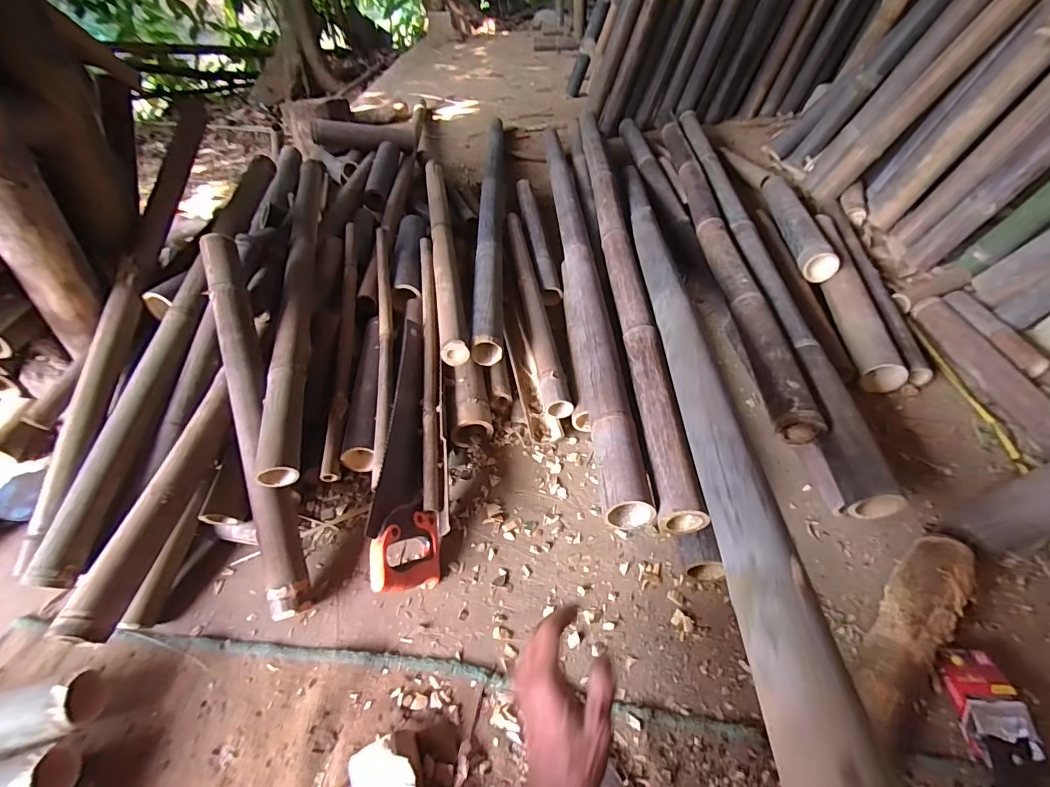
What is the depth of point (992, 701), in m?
0.501
